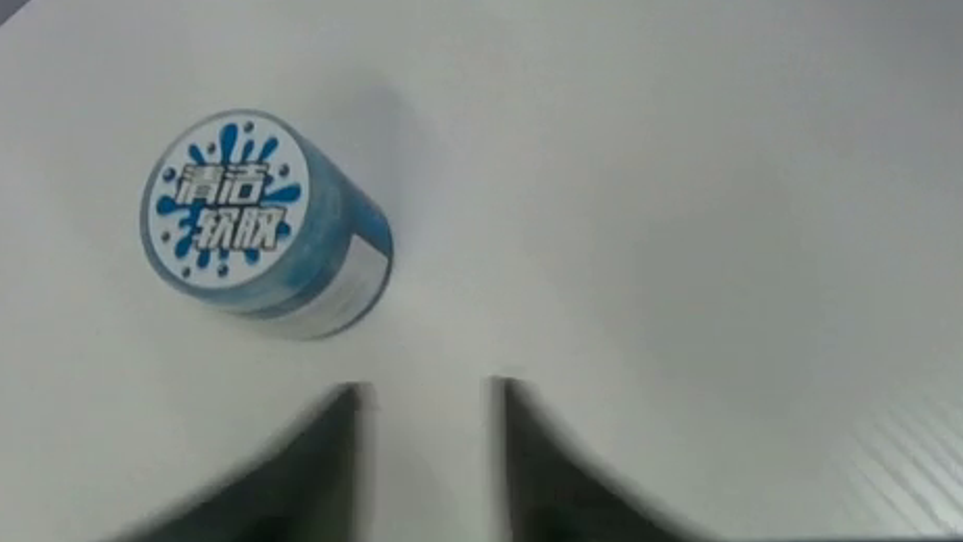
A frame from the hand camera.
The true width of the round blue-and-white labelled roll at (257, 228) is 58 mm.
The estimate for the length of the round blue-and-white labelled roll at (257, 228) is 90 mm.
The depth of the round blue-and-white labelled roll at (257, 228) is 254 mm.
